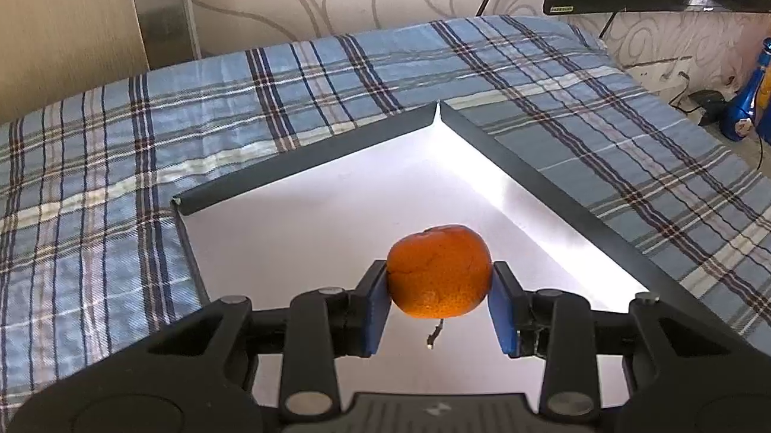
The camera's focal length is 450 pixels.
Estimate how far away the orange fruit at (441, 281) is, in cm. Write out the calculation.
True size ≈ 2.9 cm
Endpoints: (432, 227), (447, 317)
Size in the image = √((447 − 432)² + (317 − 227)²) = 91 px
Distance from the camera = focal length × true size / size in the image = 450 × 2.9 / 91 = 14.3 cm
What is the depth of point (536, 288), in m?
0.223
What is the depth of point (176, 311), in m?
0.191
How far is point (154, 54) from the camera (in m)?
0.381
